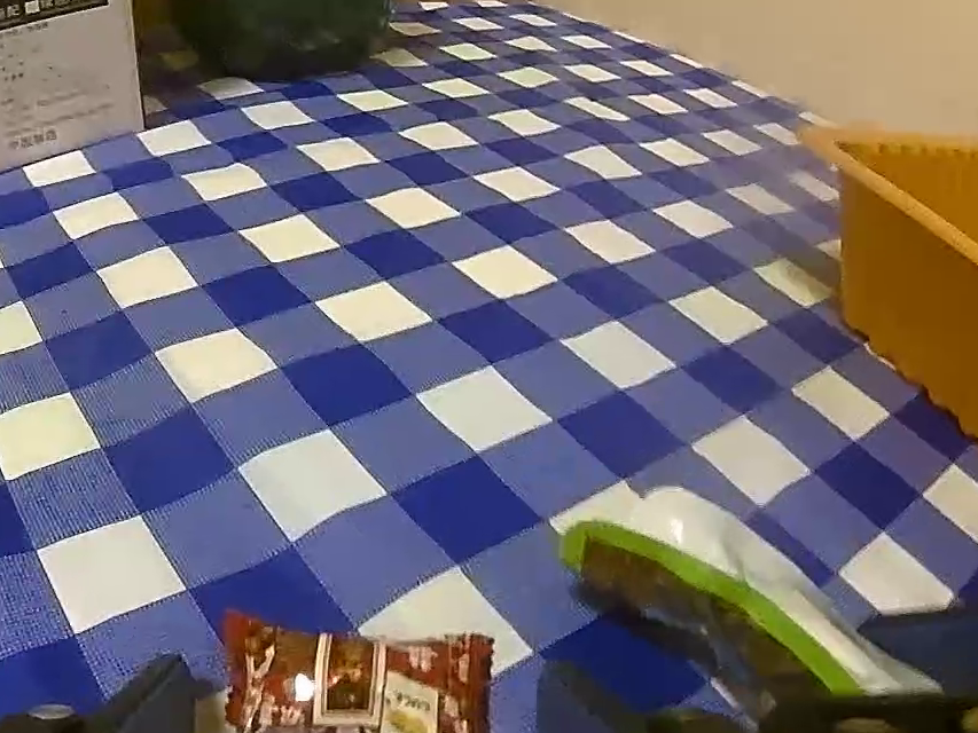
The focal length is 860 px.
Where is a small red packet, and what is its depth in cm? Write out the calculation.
Location: (412, 700)
Edge pixels: (230, 676), (488, 701)
Apparent size = sqrt((488 - 230)^2 + (701 - 676)^2) = 259 px
Real size: about 5.0 cm
Distance from the camera = focal length * real size / apparent size = 860 * 5.0 / 259 = 16.6 cm
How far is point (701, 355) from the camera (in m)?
0.258
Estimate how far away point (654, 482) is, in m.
0.214
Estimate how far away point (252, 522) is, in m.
0.198
